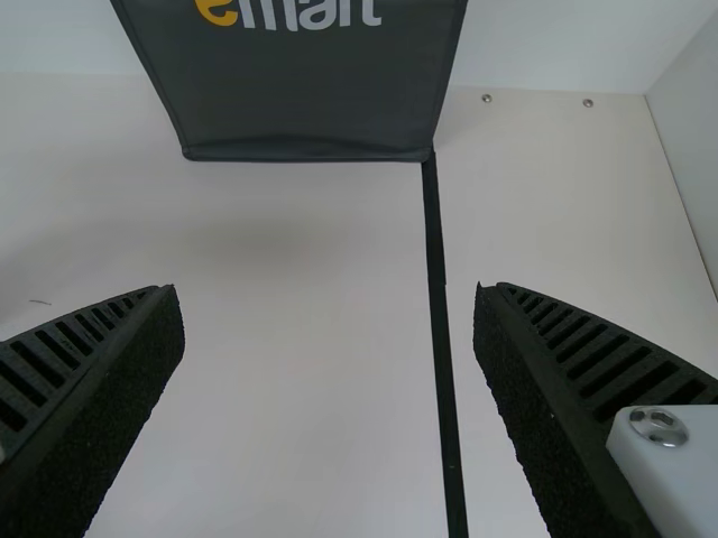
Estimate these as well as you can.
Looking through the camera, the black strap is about 0.423 meters away.
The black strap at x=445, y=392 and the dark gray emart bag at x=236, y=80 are 0.359 meters apart.
